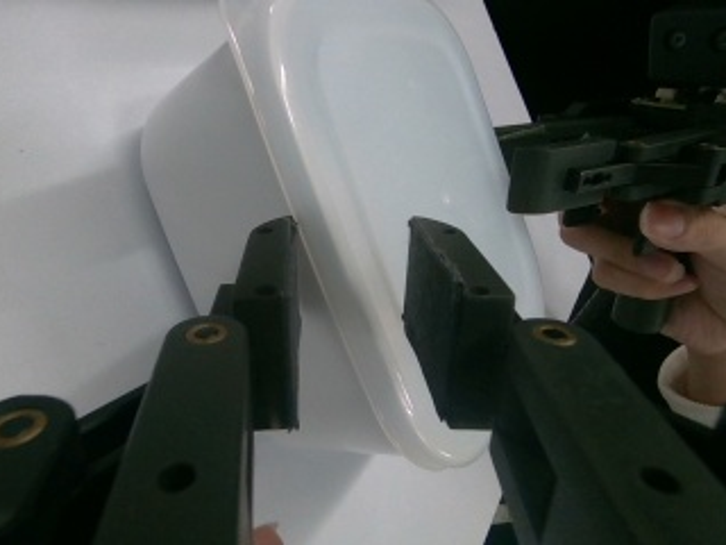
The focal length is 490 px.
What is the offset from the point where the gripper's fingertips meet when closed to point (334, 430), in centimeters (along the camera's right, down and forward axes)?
(-0.2, 4.1, 0.7)

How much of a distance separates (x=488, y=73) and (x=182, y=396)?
17.10 inches

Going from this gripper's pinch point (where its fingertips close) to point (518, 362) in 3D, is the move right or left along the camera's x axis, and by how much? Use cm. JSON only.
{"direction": "right", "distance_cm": 2.5}

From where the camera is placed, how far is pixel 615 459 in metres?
0.050

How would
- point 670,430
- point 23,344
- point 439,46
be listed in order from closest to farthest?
point 670,430
point 23,344
point 439,46

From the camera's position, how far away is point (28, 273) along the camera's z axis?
0.111m

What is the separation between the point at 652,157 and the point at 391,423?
0.147 meters

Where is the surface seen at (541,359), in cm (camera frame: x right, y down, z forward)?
(2.3, 1.1, 6.5)

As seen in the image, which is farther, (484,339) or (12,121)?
(12,121)

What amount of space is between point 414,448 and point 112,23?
5.93 inches

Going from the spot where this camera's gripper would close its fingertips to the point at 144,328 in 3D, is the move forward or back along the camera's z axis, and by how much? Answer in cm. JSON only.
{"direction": "forward", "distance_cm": 2.3}

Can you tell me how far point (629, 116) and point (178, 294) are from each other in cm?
21.2

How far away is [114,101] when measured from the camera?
0.141 metres

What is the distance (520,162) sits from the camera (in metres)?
0.173

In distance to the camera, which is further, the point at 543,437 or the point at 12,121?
the point at 12,121

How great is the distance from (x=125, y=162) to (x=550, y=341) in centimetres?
12.5

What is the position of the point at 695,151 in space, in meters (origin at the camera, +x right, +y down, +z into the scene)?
(0.115, -0.042, 0.181)

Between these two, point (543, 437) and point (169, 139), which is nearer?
point (543, 437)

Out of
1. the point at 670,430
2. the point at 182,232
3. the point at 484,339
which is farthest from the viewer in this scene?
the point at 182,232

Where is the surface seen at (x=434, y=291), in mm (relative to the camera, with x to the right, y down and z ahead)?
(12, 3, 84)

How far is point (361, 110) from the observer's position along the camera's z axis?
11.1 cm

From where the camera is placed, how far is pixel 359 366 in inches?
3.86

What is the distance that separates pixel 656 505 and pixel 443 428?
0.200ft

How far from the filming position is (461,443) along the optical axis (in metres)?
0.109

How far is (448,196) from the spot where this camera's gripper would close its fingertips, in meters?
0.048

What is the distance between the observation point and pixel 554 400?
0.058 meters

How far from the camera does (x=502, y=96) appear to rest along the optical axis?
0.441 m
